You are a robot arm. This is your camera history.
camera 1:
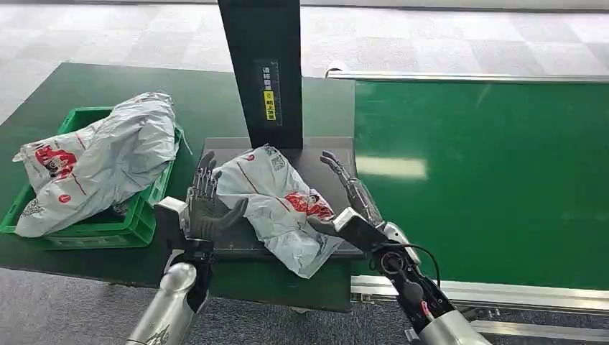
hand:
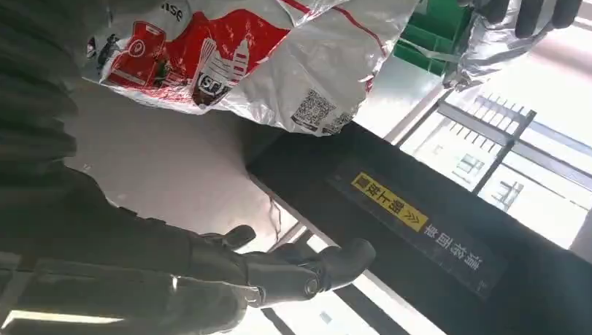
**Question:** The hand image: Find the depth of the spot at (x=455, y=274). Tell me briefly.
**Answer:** Roughly 29.1 cm.

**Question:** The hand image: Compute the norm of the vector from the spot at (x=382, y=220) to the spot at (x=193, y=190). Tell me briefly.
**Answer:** Roughly 20.8 cm.

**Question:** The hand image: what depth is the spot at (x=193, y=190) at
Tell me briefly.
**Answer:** Close to 34.9 cm.

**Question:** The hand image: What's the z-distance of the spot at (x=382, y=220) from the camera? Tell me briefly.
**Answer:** Close to 32.8 cm.

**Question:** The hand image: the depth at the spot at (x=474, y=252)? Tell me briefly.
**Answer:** The camera is 29.7 cm from the spot at (x=474, y=252).

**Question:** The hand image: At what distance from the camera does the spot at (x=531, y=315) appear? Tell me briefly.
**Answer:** That's 26.6 cm.

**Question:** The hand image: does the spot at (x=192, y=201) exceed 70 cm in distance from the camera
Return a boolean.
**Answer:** false

